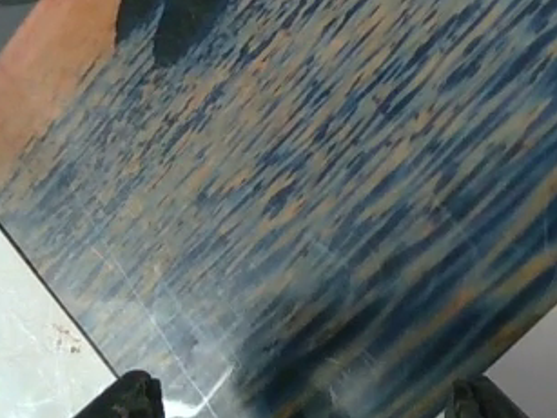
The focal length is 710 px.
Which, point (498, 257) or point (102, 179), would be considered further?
point (102, 179)

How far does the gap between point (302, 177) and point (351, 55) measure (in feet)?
0.064

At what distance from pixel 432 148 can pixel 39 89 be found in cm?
7.0

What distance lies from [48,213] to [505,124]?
0.078 m

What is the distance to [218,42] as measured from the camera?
111mm

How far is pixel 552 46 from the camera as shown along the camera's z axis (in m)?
0.093

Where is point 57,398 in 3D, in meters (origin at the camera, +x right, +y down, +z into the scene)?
(-0.038, 0.032, 0.125)

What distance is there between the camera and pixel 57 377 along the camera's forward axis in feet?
0.409

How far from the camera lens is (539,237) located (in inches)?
3.72

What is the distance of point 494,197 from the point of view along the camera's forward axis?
97mm

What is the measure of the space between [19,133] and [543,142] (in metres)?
0.088

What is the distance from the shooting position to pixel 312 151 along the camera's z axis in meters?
0.106

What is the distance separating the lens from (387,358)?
0.103m

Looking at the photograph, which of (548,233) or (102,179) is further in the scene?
(102,179)

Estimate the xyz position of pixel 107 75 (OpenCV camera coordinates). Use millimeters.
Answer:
(-29, -23, 119)

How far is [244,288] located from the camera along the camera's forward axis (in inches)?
4.37

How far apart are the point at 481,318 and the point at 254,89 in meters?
0.047

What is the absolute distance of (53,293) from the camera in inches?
4.94

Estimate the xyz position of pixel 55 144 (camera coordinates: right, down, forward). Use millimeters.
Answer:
(-39, -11, 124)

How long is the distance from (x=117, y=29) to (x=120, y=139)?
0.060ft

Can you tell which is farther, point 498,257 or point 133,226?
point 133,226
